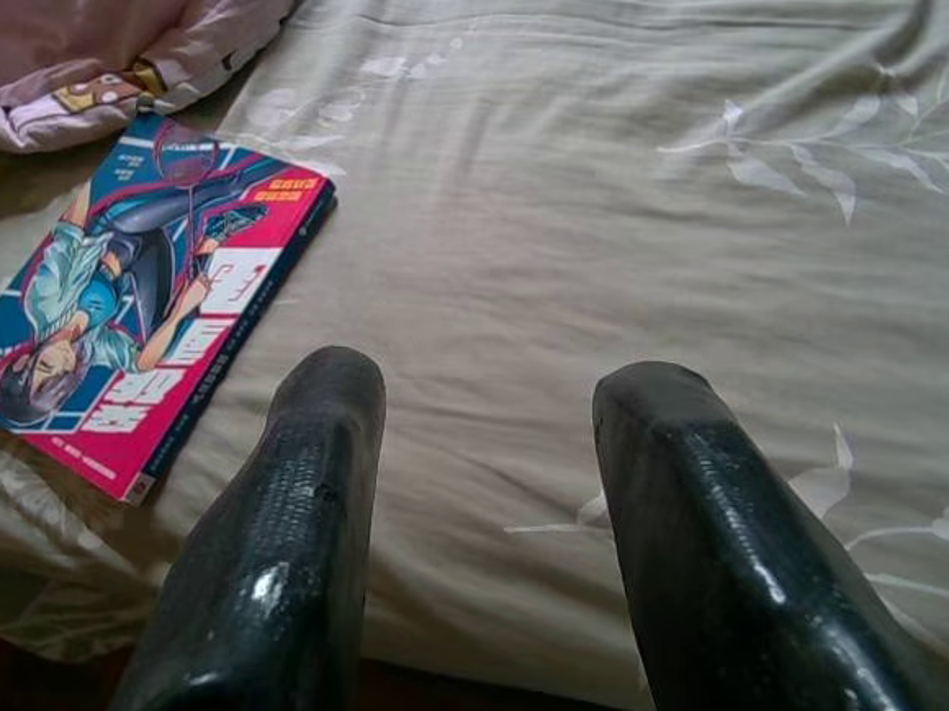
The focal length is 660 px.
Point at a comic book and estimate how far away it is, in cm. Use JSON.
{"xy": [144, 313], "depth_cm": 36.4}
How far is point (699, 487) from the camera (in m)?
0.065
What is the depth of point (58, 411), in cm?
34.9
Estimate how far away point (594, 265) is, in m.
0.339
